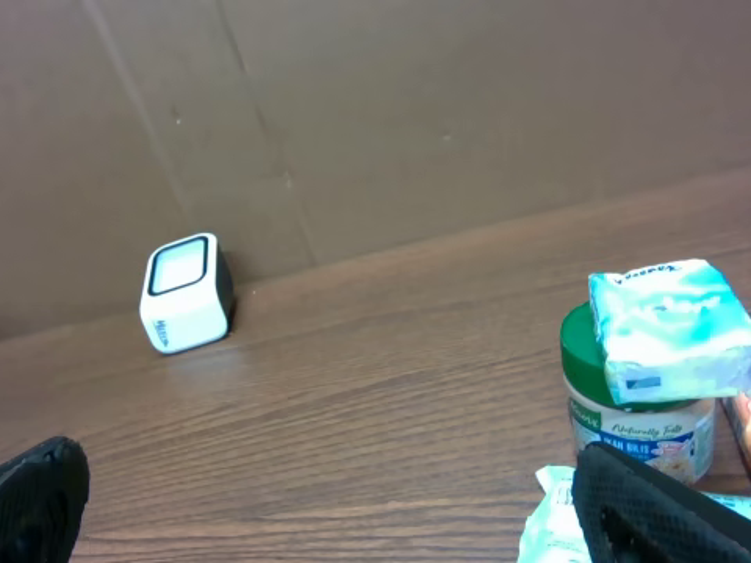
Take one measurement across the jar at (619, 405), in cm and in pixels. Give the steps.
Physical size ≈ 8.5 cm
Opposite edges: (562, 361), (706, 471)
Apparent size = sqrt((706 - 562)^2 + (471 - 361)^2) = 181 px
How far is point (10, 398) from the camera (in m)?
0.598
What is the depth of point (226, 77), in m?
0.564
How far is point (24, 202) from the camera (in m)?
0.686
